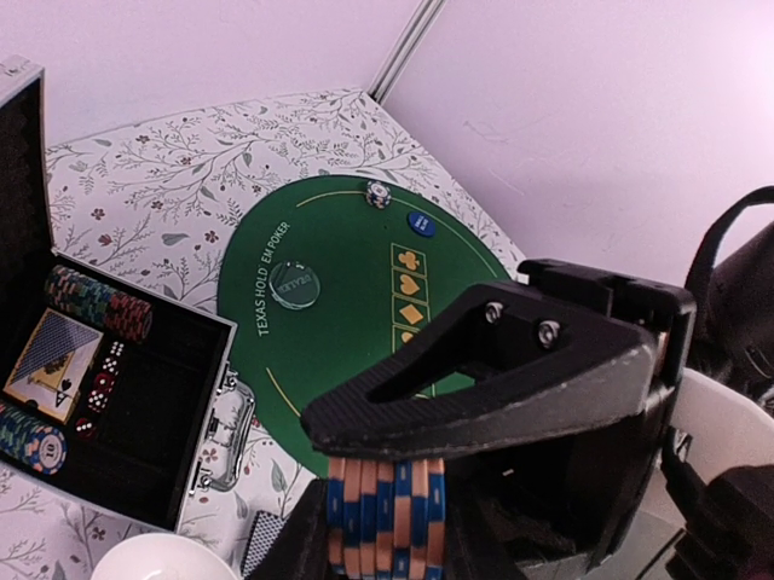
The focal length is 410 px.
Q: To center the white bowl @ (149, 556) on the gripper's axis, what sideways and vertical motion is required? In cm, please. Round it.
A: 17 centimetres to the left, 19 centimetres down.
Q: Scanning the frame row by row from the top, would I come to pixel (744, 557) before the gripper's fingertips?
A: No.
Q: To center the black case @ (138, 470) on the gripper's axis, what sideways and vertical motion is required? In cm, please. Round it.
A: 20 centimetres to the left, 17 centimetres down.
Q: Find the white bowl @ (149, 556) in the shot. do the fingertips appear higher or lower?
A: Higher.
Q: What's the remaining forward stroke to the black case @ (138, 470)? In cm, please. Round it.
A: 12 centimetres.
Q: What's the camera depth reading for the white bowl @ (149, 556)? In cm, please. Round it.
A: 23 centimetres.
